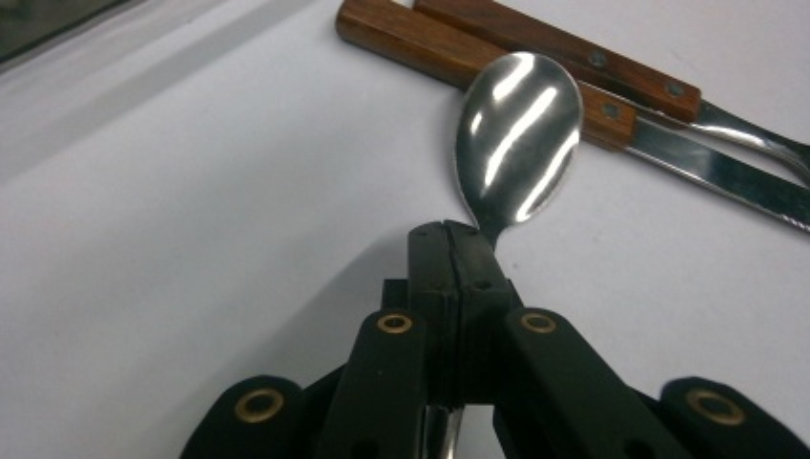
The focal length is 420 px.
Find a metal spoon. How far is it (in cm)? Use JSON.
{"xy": [522, 115], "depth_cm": 10.7}
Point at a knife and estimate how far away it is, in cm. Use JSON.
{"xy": [488, 20], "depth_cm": 13.0}
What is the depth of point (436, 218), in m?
0.118
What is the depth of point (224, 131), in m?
0.118
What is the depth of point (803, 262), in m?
0.127
